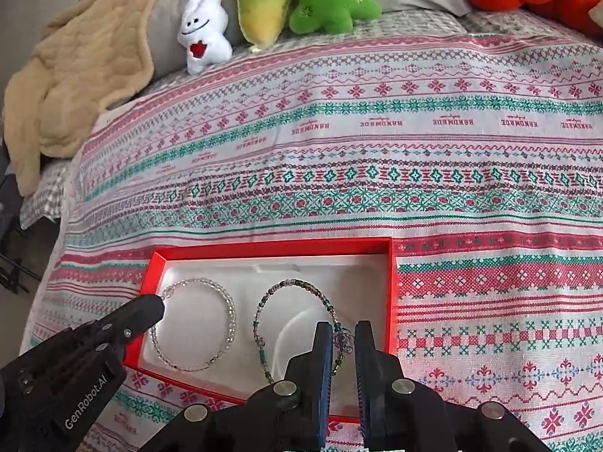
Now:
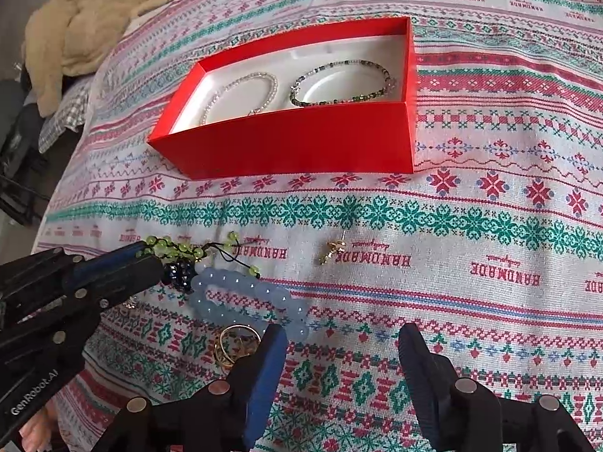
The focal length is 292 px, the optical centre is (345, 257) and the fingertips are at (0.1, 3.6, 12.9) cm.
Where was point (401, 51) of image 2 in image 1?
[383, 280]
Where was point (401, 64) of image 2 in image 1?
[383, 300]
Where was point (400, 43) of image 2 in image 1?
[381, 268]
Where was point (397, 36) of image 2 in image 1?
[377, 257]
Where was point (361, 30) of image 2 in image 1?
[334, 247]
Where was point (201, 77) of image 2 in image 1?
[163, 267]
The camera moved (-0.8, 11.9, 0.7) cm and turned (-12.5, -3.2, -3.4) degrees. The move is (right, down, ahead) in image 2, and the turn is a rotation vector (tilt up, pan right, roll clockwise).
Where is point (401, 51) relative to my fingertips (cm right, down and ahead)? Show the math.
Match in image 1: (383, 280)
Lens distortion: too large to triangulate
Depth by eye ≈ 15.5 cm
Right of the camera ≈ 3.7 cm
Down from the camera ≈ -13.6 cm
Offset = (right, down, depth) − fingertips = (3.7, -13.6, 15.5) − (0.1, 3.6, 12.9) = (3.6, -17.2, 2.6) cm
Between the fingers? no
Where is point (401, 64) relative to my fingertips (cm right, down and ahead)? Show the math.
Match in image 1: (383, 300)
Lens distortion: too large to triangulate
Depth by eye ≈ 15.3 cm
Right of the camera ≈ 3.6 cm
Down from the camera ≈ -12.3 cm
Offset = (right, down, depth) − fingertips = (3.6, -12.3, 15.3) − (0.1, 3.6, 12.9) = (3.5, -15.9, 2.4) cm
Between the fingers? no
